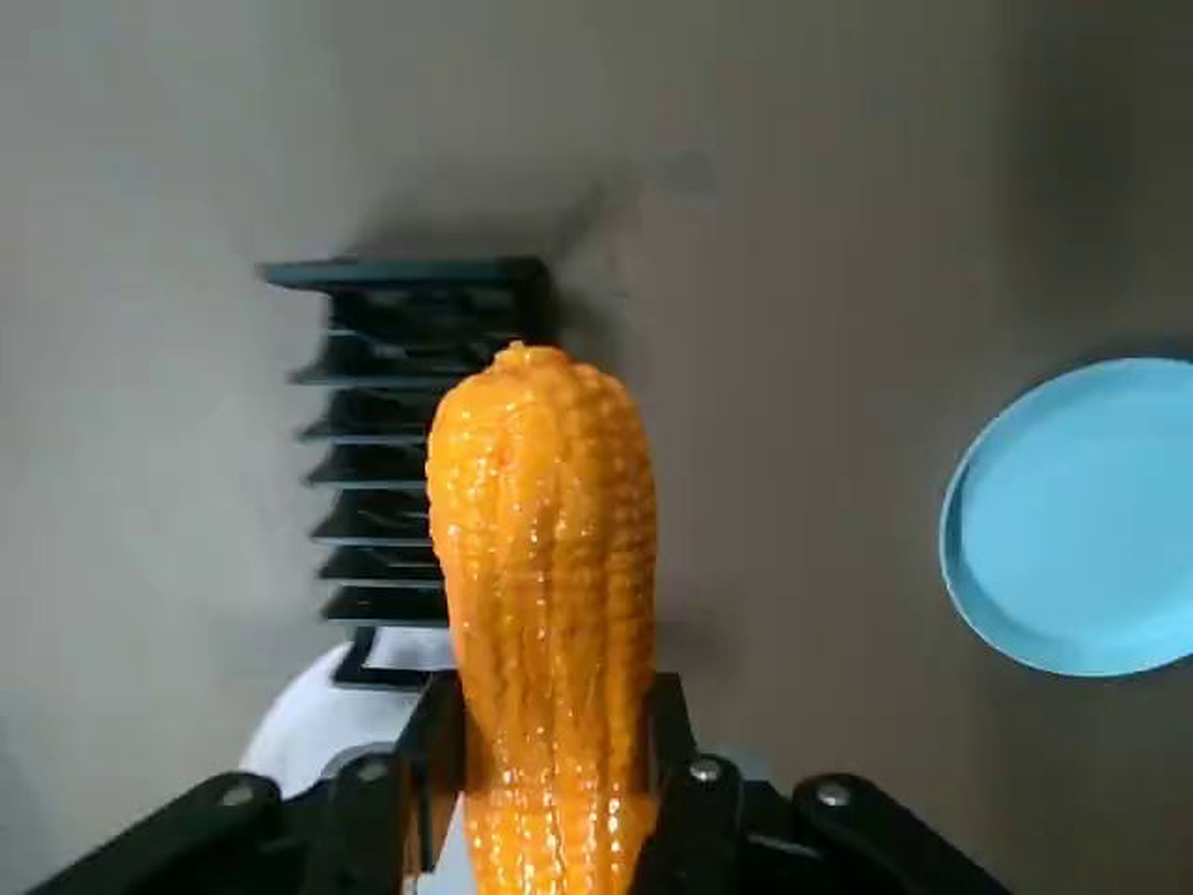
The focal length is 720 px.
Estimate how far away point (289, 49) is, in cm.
37.6
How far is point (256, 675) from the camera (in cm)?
48.4
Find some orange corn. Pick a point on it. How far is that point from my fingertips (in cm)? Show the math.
Where the fingertips would meet: pixel (559, 703), depth ≈ 15.6 cm
Orange corn: pixel (547, 543), depth ≈ 12.7 cm
Ahead = object depth − fingertip depth = 12.7 − 15.6 = -2.9 cm
Right of the fingertips ≈ -0.1 cm
Down from the fingertips ≈ -3.8 cm
Distance = √(ahead² + right² + down²) = √((-2.9)² + (-0.1)² + (-3.8)²) = 4.8 cm
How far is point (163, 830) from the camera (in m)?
0.094
